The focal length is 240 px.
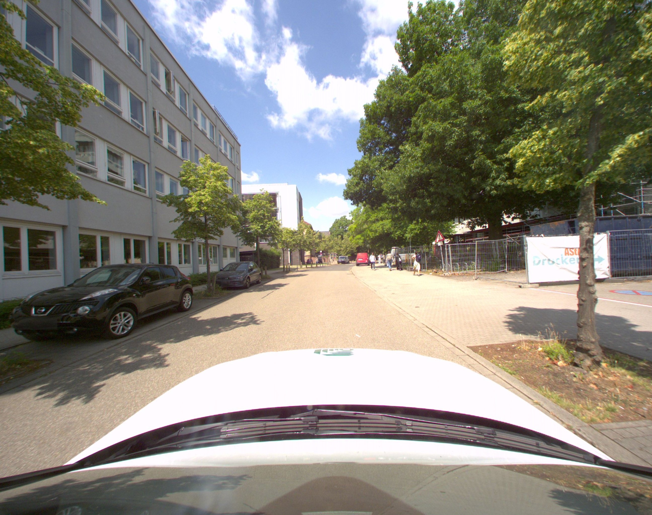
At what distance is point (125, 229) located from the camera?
12.5 m

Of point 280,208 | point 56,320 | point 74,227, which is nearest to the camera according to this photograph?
point 56,320

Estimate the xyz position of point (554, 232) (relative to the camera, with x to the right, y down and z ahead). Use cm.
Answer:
(1048, -109, 1145)

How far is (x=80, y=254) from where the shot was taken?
10099 millimetres

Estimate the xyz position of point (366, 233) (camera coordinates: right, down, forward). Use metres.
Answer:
(6.41, -3.94, 43.45)

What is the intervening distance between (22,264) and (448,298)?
46.9ft

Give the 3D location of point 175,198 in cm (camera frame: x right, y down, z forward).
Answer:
(-643, -235, 1014)

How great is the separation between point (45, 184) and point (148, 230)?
11.5m

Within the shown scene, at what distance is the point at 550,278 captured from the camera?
30.8ft

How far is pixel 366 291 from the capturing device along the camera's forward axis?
35.1 feet

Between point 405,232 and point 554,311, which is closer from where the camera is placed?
point 554,311

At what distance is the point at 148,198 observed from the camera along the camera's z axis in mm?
14234

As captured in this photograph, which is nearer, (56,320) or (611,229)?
(56,320)

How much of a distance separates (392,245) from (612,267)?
3389cm

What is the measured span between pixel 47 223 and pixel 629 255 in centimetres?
2298

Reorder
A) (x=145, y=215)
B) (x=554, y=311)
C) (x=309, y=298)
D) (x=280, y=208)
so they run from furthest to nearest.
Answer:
(x=280, y=208)
(x=145, y=215)
(x=309, y=298)
(x=554, y=311)

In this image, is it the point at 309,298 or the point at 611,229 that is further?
the point at 611,229

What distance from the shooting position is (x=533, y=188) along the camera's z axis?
3194mm

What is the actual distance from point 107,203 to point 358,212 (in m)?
40.3

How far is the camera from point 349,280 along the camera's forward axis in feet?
50.9

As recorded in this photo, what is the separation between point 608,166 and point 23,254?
1487 centimetres

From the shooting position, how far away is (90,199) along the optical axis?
5.12m

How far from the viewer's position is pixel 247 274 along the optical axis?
13.5 meters
